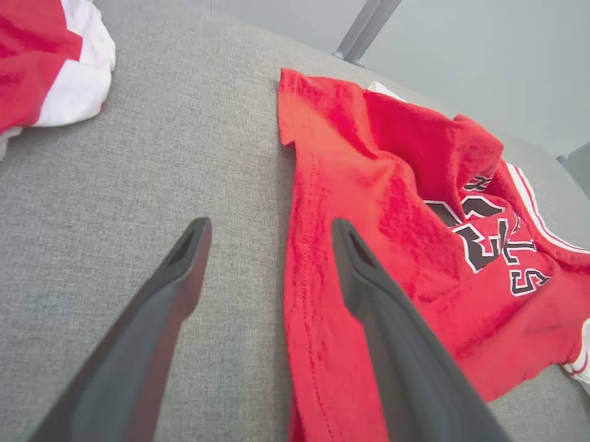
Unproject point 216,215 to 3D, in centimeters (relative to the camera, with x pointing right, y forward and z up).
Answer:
(-4.9, 18.5, 0.3)

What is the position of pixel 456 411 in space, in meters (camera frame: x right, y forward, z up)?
(0.029, 0.056, -0.034)

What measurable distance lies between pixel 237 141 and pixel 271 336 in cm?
13.9

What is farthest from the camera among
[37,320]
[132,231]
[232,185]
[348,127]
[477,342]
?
[348,127]

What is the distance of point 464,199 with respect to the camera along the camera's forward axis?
288mm

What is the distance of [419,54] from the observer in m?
0.745

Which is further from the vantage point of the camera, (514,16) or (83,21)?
(514,16)

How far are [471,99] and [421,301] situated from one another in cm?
88.7

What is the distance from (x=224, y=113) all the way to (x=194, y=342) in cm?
16.7

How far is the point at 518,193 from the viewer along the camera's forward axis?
34.0cm

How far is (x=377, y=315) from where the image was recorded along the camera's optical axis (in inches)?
2.97

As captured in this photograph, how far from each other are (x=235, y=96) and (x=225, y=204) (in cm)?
11.0

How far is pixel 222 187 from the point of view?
196 mm

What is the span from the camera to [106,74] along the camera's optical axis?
17.5 centimetres

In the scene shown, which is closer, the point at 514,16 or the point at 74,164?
the point at 74,164

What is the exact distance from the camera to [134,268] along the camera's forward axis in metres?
0.150

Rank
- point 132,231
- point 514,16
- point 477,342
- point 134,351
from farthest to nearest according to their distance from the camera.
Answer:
point 514,16, point 477,342, point 132,231, point 134,351

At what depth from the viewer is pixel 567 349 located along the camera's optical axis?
0.905 ft

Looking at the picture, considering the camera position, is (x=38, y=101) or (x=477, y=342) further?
(x=477, y=342)

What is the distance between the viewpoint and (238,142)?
0.221 meters

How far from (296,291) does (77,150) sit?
15.5 centimetres

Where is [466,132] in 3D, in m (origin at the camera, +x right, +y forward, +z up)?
(0.137, 0.251, 0.072)

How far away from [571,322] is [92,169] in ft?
1.307
